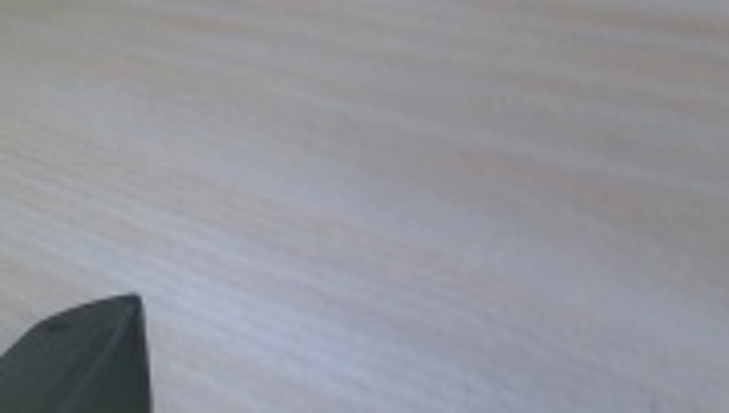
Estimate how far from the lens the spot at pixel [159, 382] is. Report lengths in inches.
I'd say 6.1 in.

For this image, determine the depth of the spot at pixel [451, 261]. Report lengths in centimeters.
Approximately 15.4 cm.

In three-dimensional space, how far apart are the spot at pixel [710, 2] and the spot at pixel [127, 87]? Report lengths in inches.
Roughly 4.7 in in a straight line.

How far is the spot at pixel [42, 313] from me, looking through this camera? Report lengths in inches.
It's 6.6 in away.

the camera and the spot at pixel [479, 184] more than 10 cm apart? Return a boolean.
true

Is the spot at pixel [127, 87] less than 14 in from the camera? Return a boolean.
true

